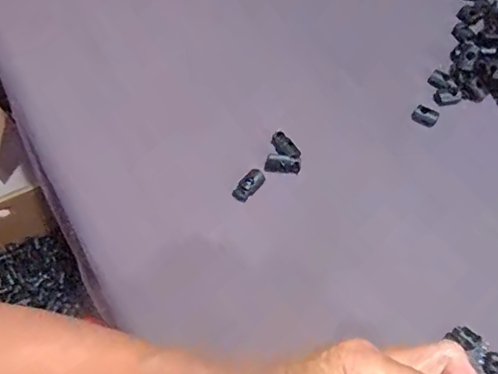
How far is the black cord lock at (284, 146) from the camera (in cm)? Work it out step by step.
Edge pixels: (275, 132), (298, 158)
Real span ~ 3.0 cm
Apparent span = sqrt((298 - 275)**2 + (158 - 132)**2) = 35 px
Focal length ~ 470 px
Distance from the camera = focal length * real span / apparent span = 470 * 3.0 / 35 = 40.3 cm
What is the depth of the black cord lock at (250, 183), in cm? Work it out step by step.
Edge pixels: (262, 171), (235, 199)
Real span ~ 3.1 cm
Apparent span = sqrt((262 - 235)**2 + (199 - 171)**2) = 39 px
Distance from the camera = focal length * real span / apparent span = 470 * 3.1 / 39 = 37.4 cm
